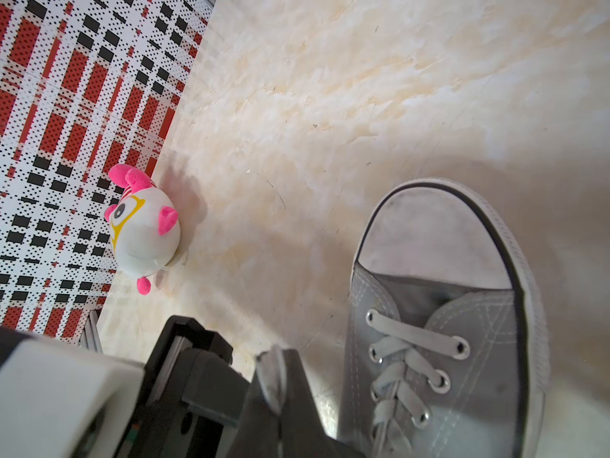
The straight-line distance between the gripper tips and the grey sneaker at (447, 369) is 8.0 cm.
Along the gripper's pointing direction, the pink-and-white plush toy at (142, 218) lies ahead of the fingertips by 24.5 cm.
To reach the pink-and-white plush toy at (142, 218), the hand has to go left.
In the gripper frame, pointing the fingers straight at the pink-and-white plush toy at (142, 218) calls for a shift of 18.0 cm to the left and 5.7 cm down.
